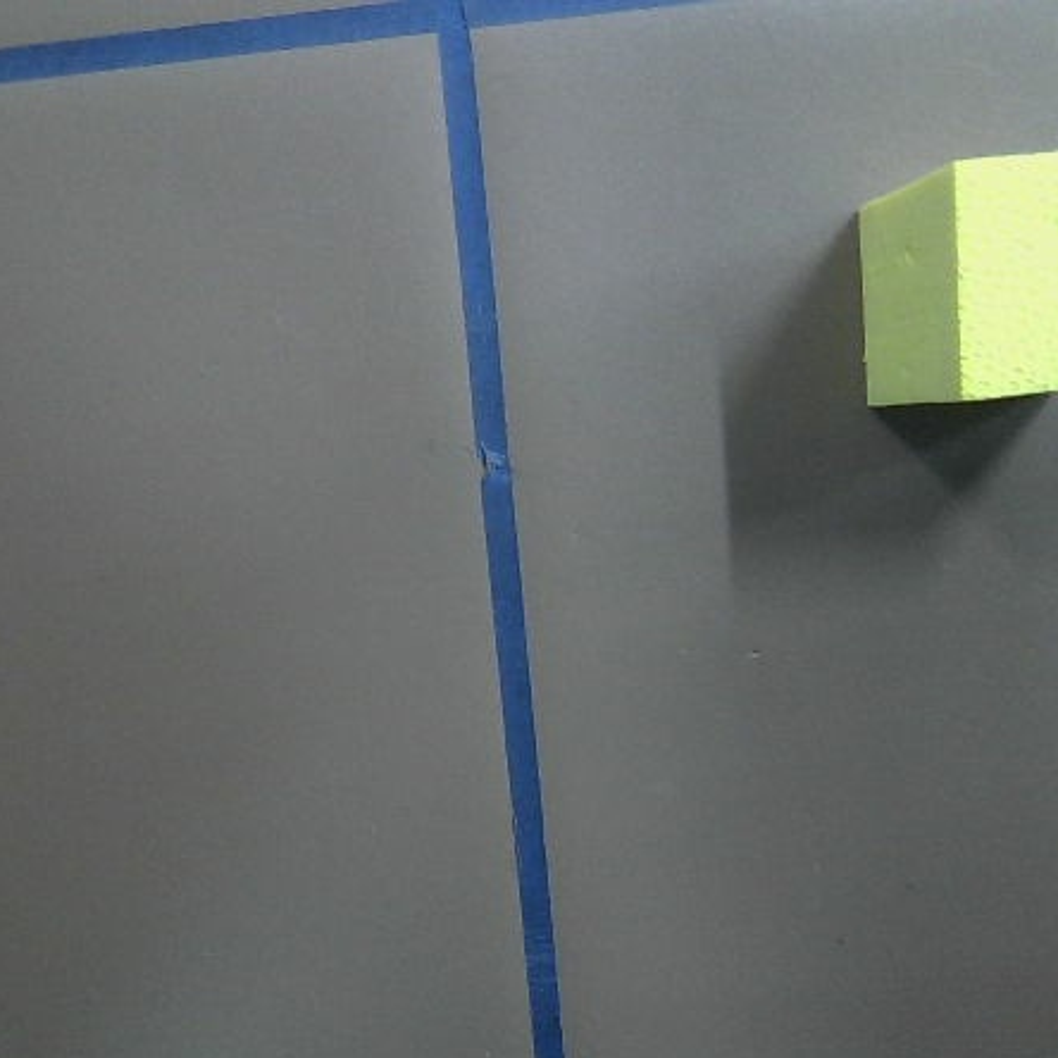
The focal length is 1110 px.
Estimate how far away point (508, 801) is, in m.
0.359
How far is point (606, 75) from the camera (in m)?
0.328
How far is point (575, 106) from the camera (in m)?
0.330
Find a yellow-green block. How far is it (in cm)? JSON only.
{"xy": [1025, 272], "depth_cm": 27.5}
